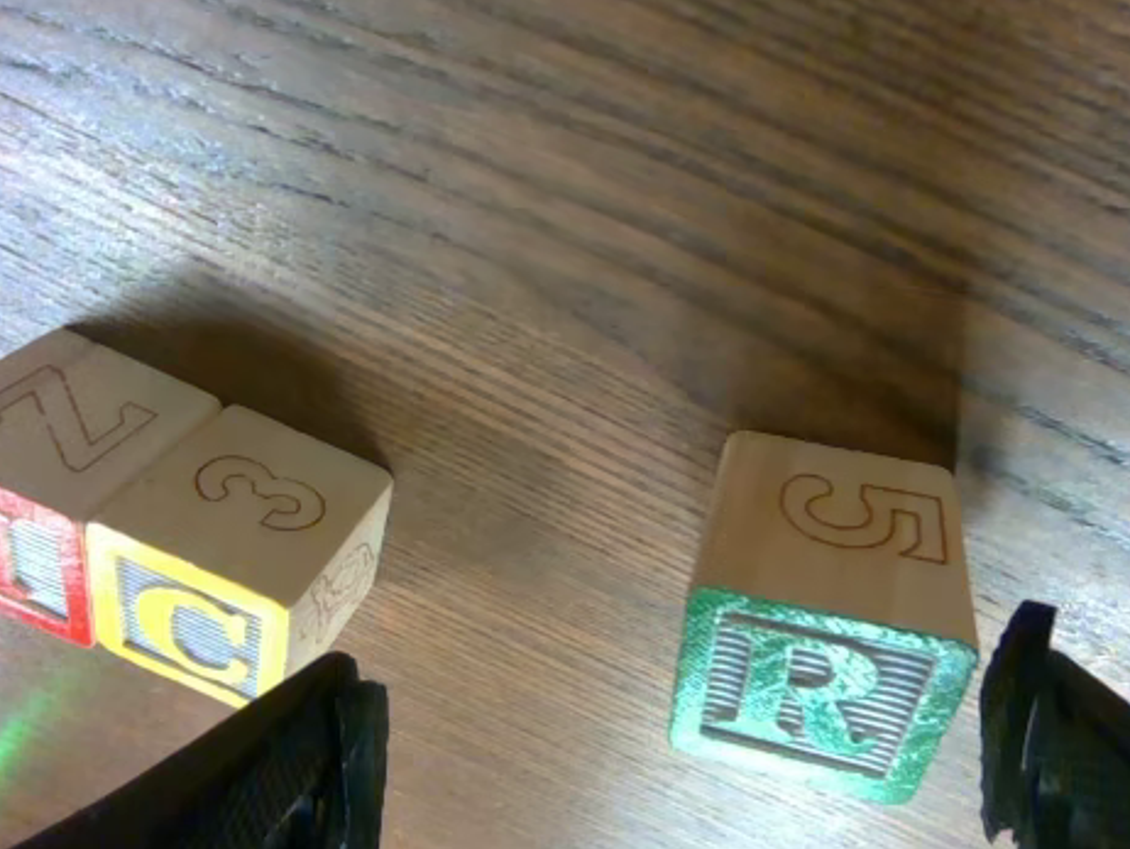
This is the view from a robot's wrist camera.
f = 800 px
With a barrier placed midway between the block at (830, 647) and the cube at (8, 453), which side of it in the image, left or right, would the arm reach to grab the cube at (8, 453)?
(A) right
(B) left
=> (B) left
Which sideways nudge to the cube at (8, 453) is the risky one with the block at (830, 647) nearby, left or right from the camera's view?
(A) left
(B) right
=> (B) right
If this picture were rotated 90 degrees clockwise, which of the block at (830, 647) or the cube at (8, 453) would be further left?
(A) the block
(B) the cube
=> (A) the block
